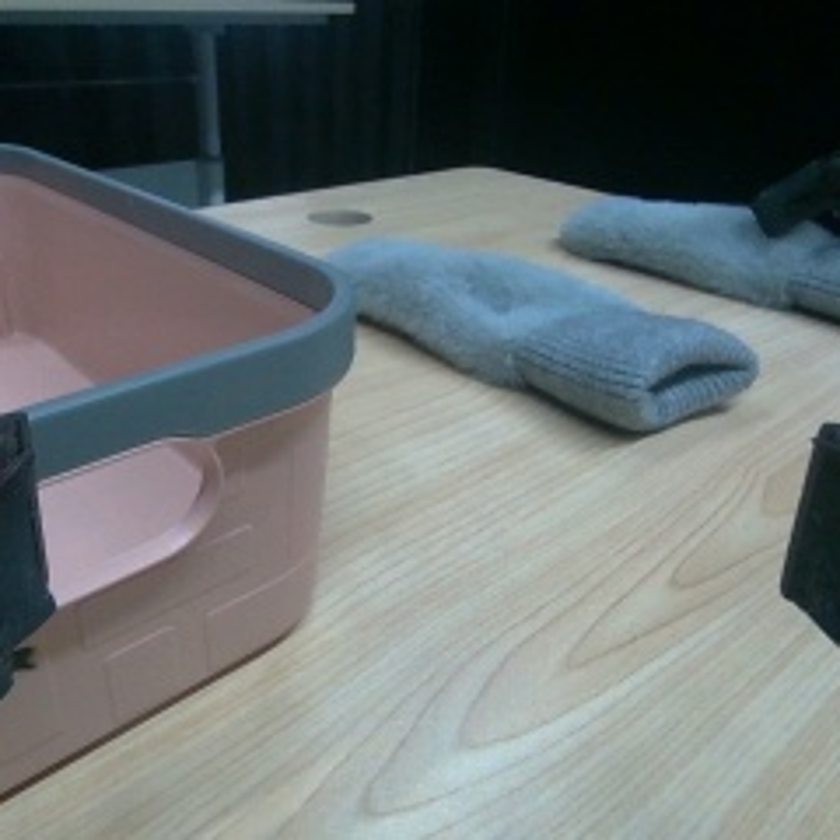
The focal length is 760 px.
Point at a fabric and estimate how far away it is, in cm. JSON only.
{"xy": [537, 330], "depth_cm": 32.4}
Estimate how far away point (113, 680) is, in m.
0.163
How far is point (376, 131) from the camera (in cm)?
230.6
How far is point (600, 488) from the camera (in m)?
0.267
